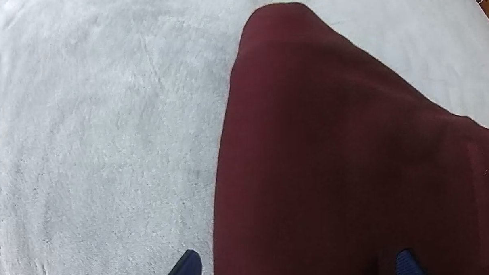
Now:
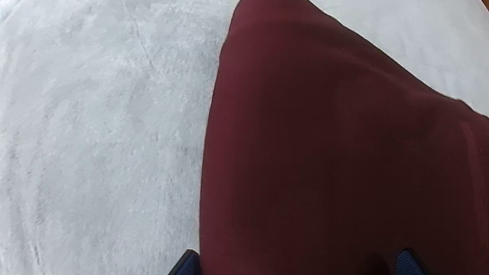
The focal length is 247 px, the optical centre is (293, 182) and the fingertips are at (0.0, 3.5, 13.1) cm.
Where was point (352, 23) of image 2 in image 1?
[359, 39]
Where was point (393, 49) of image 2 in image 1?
[399, 64]
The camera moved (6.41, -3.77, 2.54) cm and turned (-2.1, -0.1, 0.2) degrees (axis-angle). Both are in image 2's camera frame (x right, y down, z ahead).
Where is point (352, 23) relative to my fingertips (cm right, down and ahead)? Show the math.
In image 1: (359, 39)
Lens distortion: too large to triangulate
Depth ≈ 23.8 cm
Right of the camera ≈ 6.9 cm
Down from the camera ≈ -18.5 cm
From the fingertips = (right, down, depth) - fingertips = (6.9, -18.5, 23.8) - (0.0, 3.5, 13.1) = (6.9, -22.0, 10.7) cm
Between the fingers? no
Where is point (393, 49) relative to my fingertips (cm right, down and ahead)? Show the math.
In image 1: (399, 64)
Lens distortion: too large to triangulate
Depth ≈ 25.3 cm
Right of the camera ≈ 12.3 cm
Down from the camera ≈ -16.3 cm
From the fingertips = (right, down, depth) - fingertips = (12.3, -16.3, 25.3) - (0.0, 3.5, 13.1) = (12.3, -19.8, 12.2) cm
Between the fingers? no
